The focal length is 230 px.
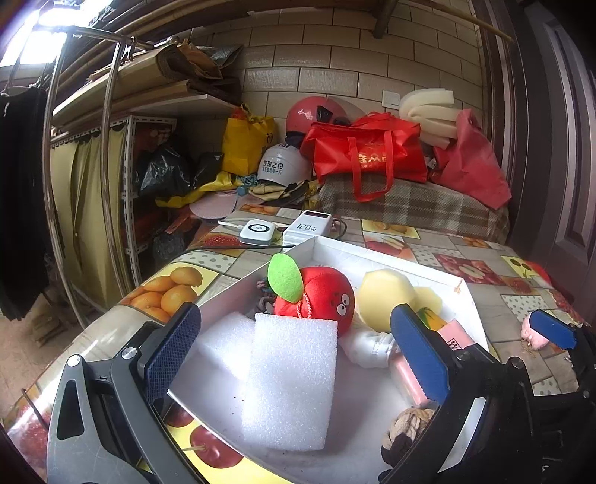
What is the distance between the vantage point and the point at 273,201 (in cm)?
77.9

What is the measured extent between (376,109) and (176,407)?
1146 millimetres

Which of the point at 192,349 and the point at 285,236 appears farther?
the point at 285,236

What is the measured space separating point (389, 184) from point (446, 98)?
16.78 inches

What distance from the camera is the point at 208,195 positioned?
33.77 inches

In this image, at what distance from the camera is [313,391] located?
0.380ft

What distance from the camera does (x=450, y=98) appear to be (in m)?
0.545

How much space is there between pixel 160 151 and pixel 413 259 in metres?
0.964

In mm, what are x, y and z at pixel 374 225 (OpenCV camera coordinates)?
(209, -48, 576)

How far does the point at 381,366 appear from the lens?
15.6 centimetres

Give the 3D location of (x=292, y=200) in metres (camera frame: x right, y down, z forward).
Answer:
(-0.008, -0.150, 0.781)

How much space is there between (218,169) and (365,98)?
727mm

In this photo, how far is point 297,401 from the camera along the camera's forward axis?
11.2 centimetres

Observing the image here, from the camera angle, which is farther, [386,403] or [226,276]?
[226,276]

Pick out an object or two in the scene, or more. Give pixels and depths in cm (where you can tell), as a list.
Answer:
- red apple plush (324, 298): 16.0 cm
- metal rack (105, 156)
- white tray (373, 257): 32.0 cm

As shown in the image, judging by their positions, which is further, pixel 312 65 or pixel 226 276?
pixel 312 65

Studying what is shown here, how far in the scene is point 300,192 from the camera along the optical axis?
31.53 inches

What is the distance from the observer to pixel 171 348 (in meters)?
0.076
